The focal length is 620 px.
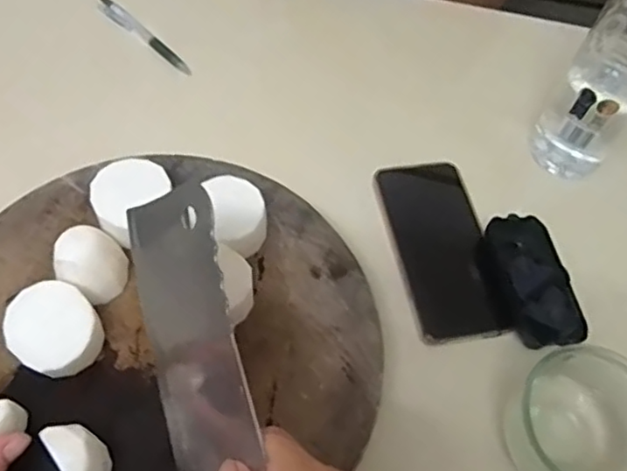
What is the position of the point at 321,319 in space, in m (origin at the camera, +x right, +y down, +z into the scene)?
(0.005, 0.060, 0.439)

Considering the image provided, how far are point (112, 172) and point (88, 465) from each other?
0.657ft

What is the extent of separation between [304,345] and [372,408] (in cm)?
6.2

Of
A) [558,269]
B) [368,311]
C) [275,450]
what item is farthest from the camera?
[558,269]

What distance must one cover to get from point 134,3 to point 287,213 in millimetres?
403

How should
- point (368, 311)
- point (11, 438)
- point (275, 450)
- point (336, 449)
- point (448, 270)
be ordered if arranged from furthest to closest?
point (448, 270) → point (368, 311) → point (336, 449) → point (11, 438) → point (275, 450)

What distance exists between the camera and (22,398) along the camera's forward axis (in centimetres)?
39.5

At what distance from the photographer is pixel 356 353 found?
42.7 cm

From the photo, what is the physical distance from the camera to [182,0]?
74.3cm

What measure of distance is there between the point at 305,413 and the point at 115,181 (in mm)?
210

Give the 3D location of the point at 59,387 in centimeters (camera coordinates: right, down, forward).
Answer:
(-16.6, 9.9, 40.3)

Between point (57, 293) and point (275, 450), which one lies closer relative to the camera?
point (275, 450)

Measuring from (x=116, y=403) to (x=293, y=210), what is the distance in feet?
0.63

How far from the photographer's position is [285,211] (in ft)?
1.59

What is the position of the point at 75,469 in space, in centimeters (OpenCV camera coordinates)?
(-13.2, 13.0, 34.2)

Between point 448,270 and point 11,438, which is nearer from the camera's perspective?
point 11,438

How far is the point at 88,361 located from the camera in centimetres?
40.8

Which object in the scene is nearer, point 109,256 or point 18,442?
point 18,442

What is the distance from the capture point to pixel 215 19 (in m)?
0.76

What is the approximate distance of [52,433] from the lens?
35.2 centimetres

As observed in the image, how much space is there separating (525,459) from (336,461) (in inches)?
5.44

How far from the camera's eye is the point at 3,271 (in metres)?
0.43

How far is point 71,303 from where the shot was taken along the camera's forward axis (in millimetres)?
395
